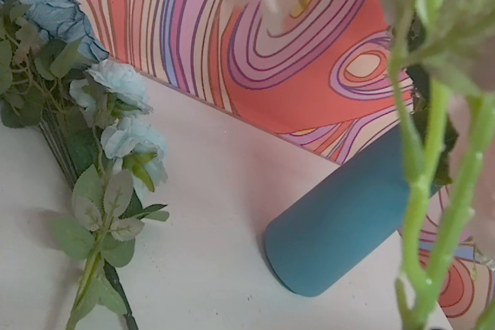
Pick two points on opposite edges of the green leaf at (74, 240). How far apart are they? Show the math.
Real span ~ 3.7 cm
Edge pixels: (51, 221), (90, 253)
Span in the image = sqrt((90 - 51)**2 + (253 - 221)**2) = 50 px
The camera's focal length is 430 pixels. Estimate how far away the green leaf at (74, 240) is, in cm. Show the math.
Distance from the camera = focal length * real span / span in the image = 430 * 3.7 / 50 = 31.8 cm
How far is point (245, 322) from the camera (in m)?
0.43
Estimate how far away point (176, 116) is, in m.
0.59
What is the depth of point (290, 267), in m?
0.49
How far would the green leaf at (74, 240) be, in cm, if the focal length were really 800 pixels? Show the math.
Distance from the camera = focal length * real span / span in the image = 800 * 3.7 / 50 = 59.2 cm
